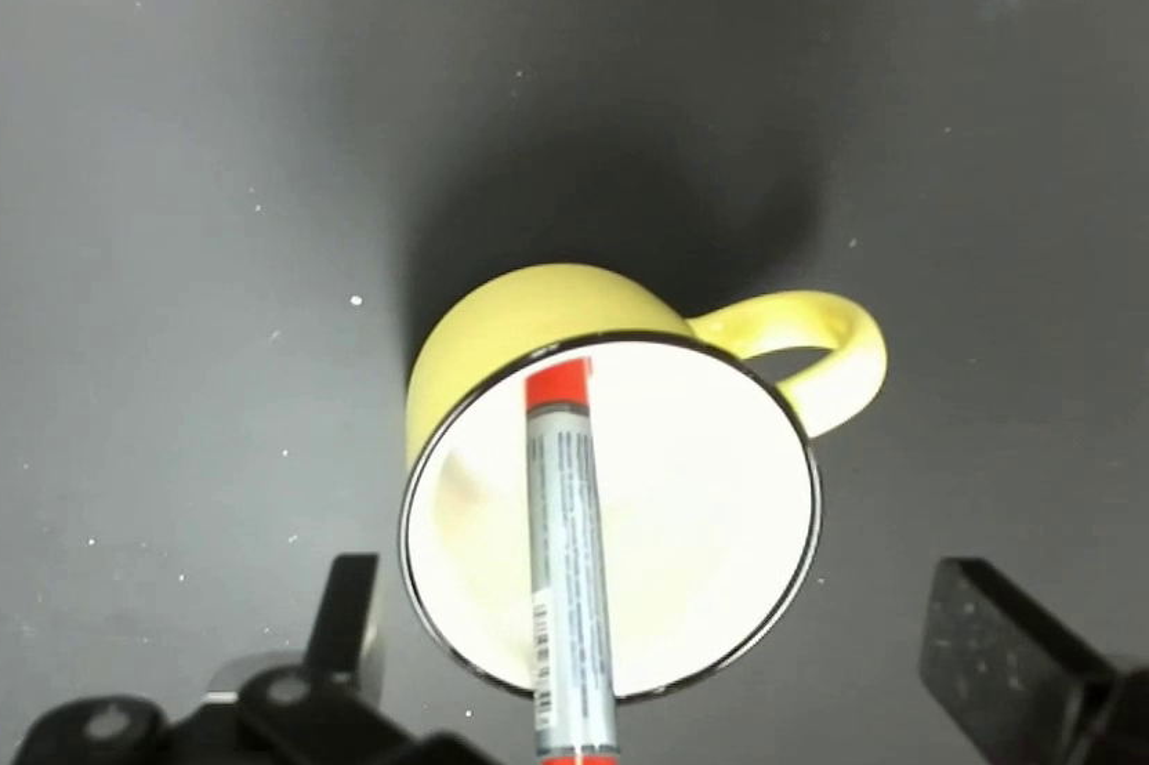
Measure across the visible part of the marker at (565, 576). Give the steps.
True size ≈ 1.8 cm
Opposite edges: (530, 579), (604, 573)
Size in the image = √((604 − 530)² + (579 − 573)²) = 74 px
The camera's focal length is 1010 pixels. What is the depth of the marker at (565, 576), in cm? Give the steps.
Distance = focal length × true size ÷ size in the image = 1010 × 1.8 ÷ 74 = 24.6 cm
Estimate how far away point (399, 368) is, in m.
0.30
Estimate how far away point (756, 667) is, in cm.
36.2
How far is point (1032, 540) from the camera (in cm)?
34.9
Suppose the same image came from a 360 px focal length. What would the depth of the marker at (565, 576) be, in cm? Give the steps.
Distance = focal length × true size ÷ size in the image = 360 × 1.8 ÷ 74 = 8.8 cm
